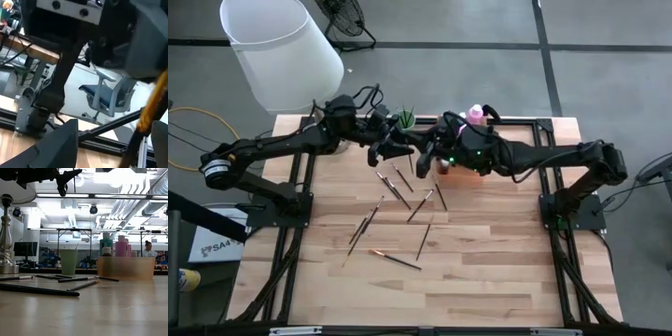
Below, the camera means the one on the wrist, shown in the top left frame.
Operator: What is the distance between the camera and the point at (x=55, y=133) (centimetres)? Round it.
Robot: 9 cm
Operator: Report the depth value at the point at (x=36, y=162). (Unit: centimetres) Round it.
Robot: 6 cm
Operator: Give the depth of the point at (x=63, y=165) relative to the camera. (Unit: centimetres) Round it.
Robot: 8 cm
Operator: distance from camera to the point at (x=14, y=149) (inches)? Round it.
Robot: 22 in
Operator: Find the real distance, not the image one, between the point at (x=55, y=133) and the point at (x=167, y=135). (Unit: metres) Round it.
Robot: 0.05 m
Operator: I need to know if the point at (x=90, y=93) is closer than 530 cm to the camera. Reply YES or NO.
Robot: YES
